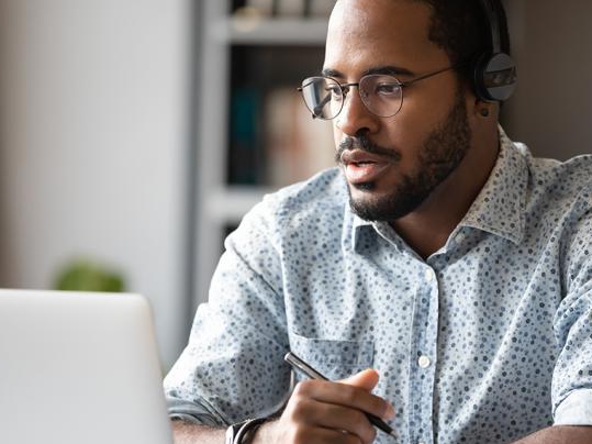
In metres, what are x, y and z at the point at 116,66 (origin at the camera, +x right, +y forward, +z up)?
(-0.46, 5.97, 0.40)

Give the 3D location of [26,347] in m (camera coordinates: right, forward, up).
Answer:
(-0.22, 1.95, -0.10)

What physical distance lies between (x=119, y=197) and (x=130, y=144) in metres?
0.14

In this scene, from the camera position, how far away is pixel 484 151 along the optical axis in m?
3.09

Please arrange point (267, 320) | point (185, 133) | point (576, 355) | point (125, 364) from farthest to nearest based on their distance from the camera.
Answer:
point (185, 133) > point (267, 320) > point (576, 355) > point (125, 364)

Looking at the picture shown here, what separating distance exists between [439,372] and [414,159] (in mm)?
266

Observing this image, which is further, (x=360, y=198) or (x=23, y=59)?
(x=23, y=59)

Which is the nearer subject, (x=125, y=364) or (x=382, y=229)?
(x=125, y=364)

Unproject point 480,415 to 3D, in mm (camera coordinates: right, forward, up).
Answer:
(225, 2843, -236)

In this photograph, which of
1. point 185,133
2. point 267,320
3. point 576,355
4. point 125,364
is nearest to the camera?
point 125,364

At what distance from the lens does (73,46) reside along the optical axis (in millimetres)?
5997

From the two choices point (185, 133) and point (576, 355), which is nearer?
point (576, 355)

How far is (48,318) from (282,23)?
3807mm

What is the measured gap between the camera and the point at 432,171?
293 cm

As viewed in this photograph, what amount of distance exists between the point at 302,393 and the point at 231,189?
11.7 ft

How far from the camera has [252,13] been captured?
19.1 feet

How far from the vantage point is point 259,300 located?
310 cm

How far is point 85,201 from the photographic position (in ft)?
19.8

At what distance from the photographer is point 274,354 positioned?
3.09 metres

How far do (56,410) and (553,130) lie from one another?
3.95m

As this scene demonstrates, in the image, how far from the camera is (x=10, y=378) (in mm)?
1958

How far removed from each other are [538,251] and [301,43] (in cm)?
292

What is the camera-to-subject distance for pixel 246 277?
10.2 feet
